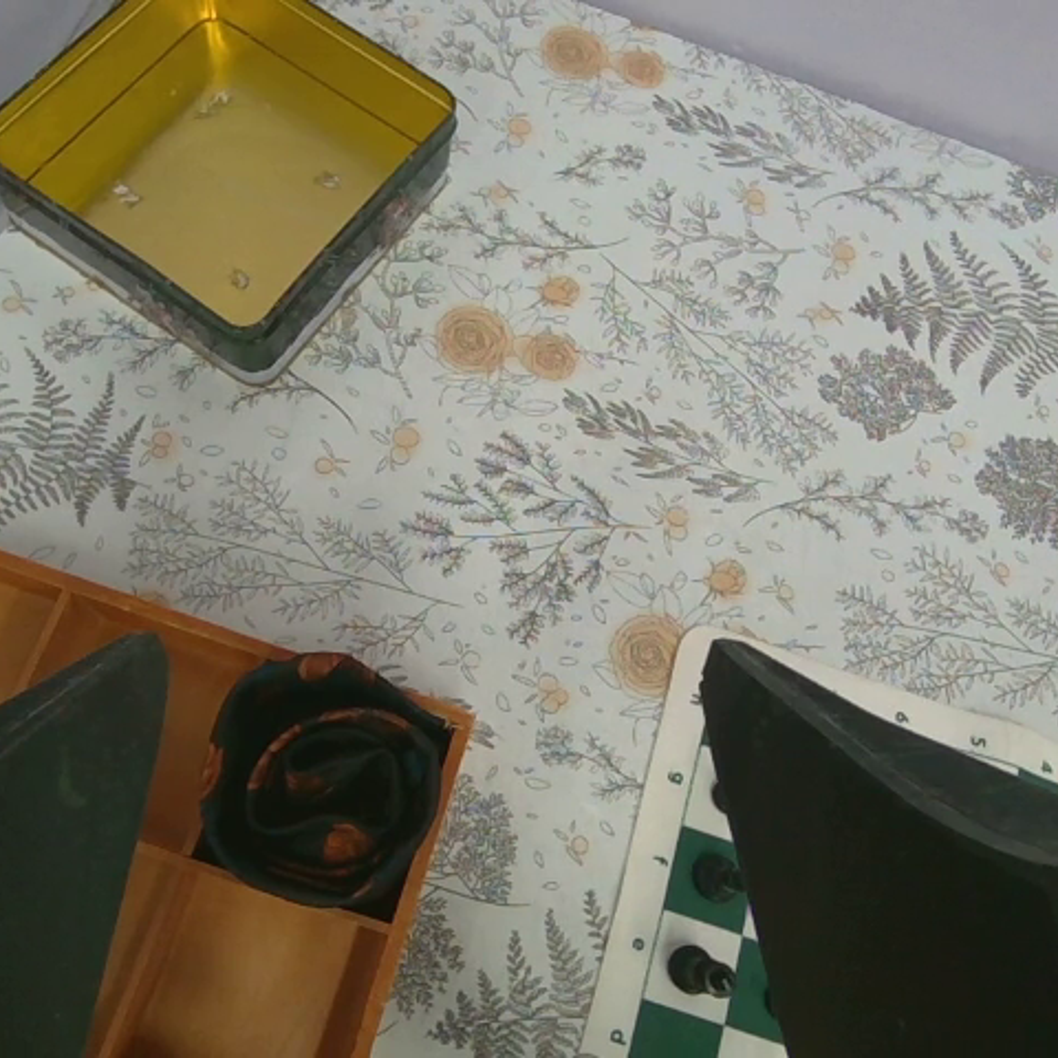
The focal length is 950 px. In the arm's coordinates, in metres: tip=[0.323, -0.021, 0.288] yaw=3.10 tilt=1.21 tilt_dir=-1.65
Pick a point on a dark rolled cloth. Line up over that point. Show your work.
Dark rolled cloth: at (316, 770)
Spot straight below the gripper: (385, 781)
Error right in the picture ~ -0.026 m
Error up in the picture ~ 0.004 m
Picture right, in the arm's axes = (cos(yaw), sin(yaw)) = (cos(3.10), sin(3.10)) = (-0.999, 0.042)
Picture up, in the arm's axes = (-sin(yaw), cos(yaw)) = (-0.042, -0.999)
Move = error right * picture right + error up * picture up = -0.026 * (-0.999, 0.042) + 0.004 * (-0.042, -0.999) = (0.026, -0.005) m
Target = tip + move = (0.323, -0.021) + (0.026, -0.005) = (0.349, -0.026) m
Length of the move = sqrt(0.026**2 + (-0.005)**2) = 0.026 m
Lined up already (within 0.02 m)? 0.026 >= 0.02, so no
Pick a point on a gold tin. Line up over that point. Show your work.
Gold tin: at (219, 166)
Spot straight below the gripper: (385, 781)
Error right in the picture ~ -0.094 m
Error up in the picture ~ 0.320 m
Picture right, in the arm's axes = (cos(yaw), sin(yaw)) = (cos(3.10), sin(3.10)) = (-0.999, 0.042)
Picture up, in the arm's axes = (-sin(yaw), cos(yaw)) = (-0.042, -0.999)
Move = error right * picture right + error up * picture up = -0.094 * (-0.999, 0.042) + 0.320 * (-0.042, -0.999) = (0.080, -0.324) m
Target = tip + move = (0.323, -0.021) + (0.080, -0.324) = (0.403, -0.345) m
Length of the move = sqrt(0.080**2 + (-0.324)**2) = 0.334 m
Lined up already (within 0.02 m)? 0.334 >= 0.02, so no
